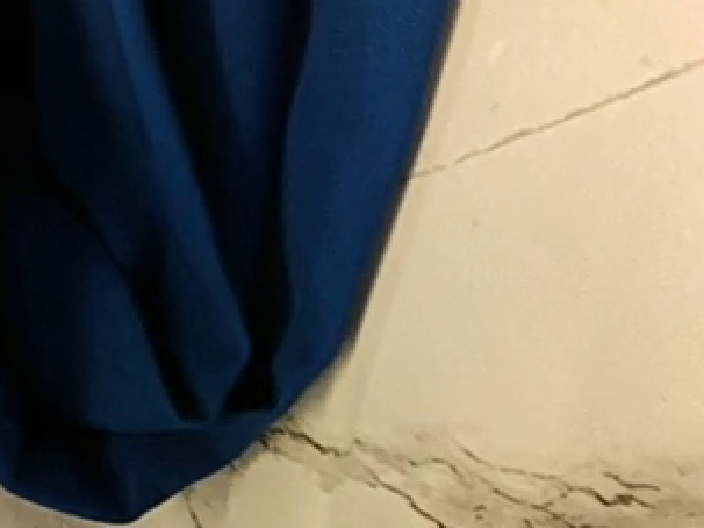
- Tell me the distance from the camera to the point at (600, 3).
- 3.7 inches
- Please tell me the depth of the point at (549, 450) as seen from the camera.
- 4.2 inches
- Give me the depth of the point at (612, 5).
- 3.6 inches
- I'm trying to tell which is farther from the camera, the point at (630, 157) or the point at (210, 396).
- the point at (210, 396)
